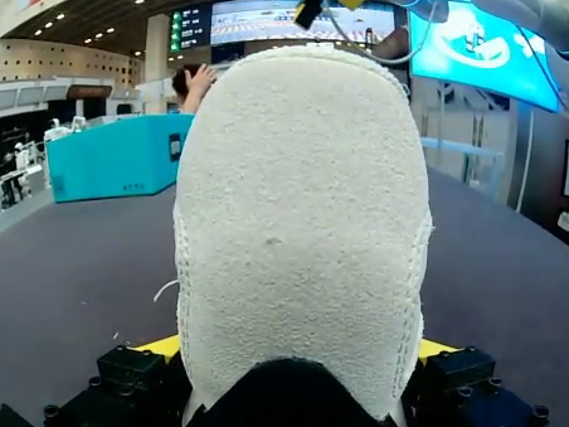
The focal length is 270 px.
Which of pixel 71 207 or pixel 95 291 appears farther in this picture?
pixel 71 207

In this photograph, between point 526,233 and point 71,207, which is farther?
point 71,207

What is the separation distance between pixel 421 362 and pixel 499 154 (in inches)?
108.78

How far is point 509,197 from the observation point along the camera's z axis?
1390 mm

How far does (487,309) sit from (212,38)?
272.69 inches

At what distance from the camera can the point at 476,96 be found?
2740 millimetres

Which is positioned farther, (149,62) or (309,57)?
(149,62)

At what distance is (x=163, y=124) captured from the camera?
0.438 metres

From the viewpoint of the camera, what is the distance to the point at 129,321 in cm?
14.1

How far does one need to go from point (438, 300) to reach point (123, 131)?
492 mm

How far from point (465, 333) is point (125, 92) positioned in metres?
8.021

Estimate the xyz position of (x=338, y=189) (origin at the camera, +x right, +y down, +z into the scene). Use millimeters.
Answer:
(11, -5, 52)

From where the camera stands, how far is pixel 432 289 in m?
0.171

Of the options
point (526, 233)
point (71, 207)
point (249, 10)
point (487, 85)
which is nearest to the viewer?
point (526, 233)

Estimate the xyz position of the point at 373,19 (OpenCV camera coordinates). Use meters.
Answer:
(1.751, -4.084, 4.232)

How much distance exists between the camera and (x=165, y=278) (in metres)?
0.190

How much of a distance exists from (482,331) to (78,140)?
0.629m

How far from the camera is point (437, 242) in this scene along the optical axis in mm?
244

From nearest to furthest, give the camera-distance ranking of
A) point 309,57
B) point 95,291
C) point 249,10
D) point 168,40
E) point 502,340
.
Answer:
point 309,57 → point 502,340 → point 95,291 → point 249,10 → point 168,40

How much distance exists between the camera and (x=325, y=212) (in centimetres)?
5.2

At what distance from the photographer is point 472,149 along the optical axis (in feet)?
6.683

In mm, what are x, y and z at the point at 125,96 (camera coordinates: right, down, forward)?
(-4369, -3289, 5863)

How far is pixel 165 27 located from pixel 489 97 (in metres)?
7.188
